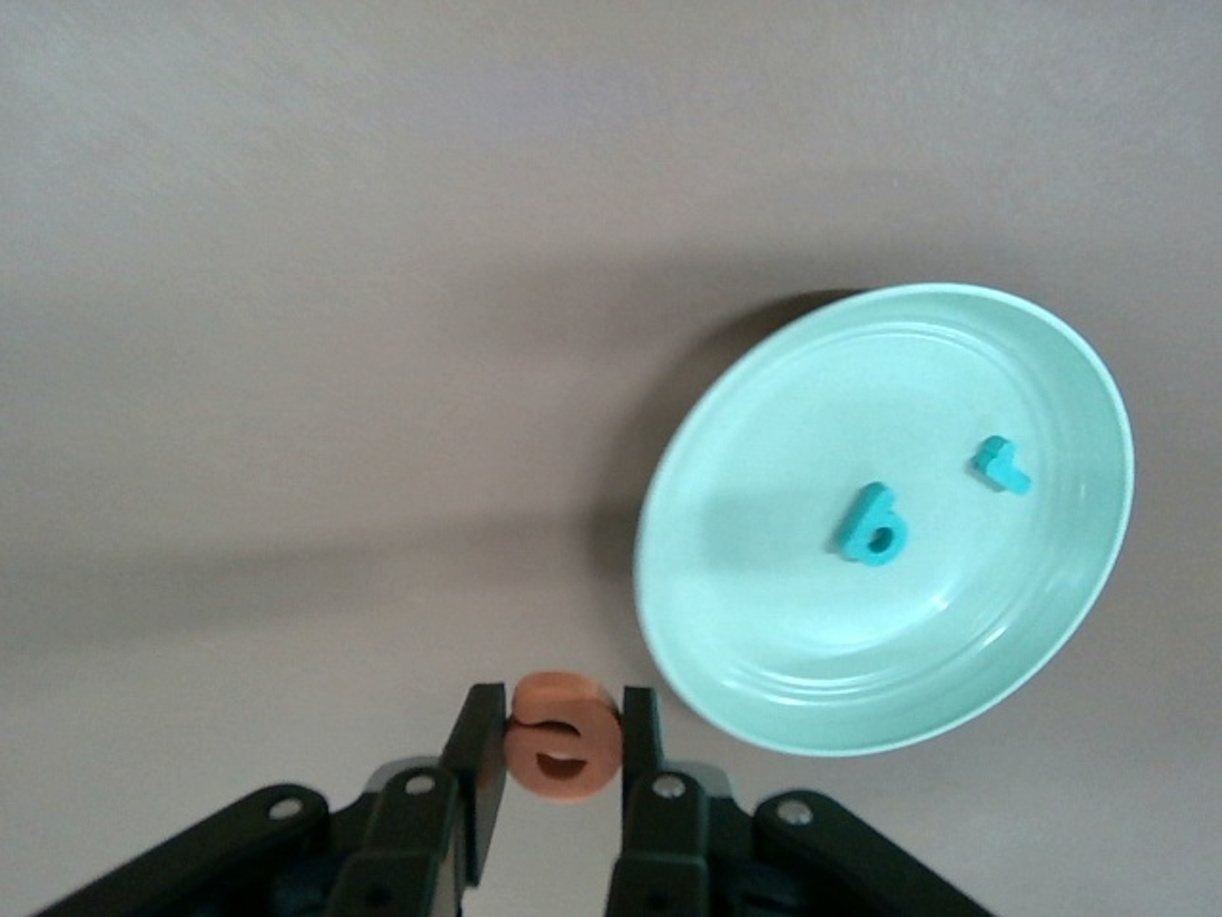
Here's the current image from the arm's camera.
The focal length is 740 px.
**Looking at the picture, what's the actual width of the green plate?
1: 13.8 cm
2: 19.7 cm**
2: 19.7 cm

